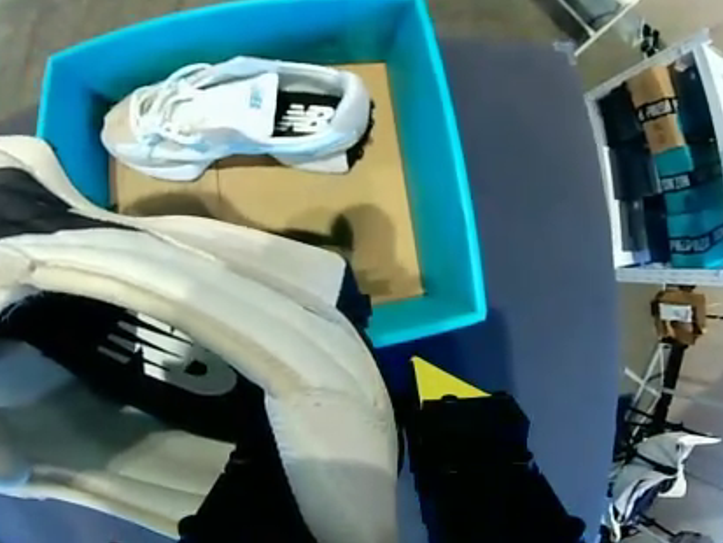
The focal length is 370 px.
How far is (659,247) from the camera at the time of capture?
40.57 inches

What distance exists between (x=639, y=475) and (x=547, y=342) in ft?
3.22

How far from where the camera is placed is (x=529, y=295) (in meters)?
0.45

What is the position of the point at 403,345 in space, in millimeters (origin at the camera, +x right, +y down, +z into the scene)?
(48, 87, 423)

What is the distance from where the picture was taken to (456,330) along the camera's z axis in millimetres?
433

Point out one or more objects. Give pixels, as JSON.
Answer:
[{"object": "white shoe", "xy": [133, 321]}]

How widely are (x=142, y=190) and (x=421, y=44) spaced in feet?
1.10

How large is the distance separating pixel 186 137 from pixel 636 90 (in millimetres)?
1370

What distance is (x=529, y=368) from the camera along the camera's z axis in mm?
452

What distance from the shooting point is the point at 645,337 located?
1433 mm

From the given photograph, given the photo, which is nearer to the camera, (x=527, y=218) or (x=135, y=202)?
(x=135, y=202)

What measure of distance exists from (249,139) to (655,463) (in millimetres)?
1442

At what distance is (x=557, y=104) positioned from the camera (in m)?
0.44

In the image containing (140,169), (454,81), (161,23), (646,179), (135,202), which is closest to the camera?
(161,23)

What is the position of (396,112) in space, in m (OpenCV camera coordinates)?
(0.039, -0.181, 0.394)

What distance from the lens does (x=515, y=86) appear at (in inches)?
17.01

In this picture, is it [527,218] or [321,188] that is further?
[527,218]

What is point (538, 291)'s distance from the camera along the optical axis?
0.45m
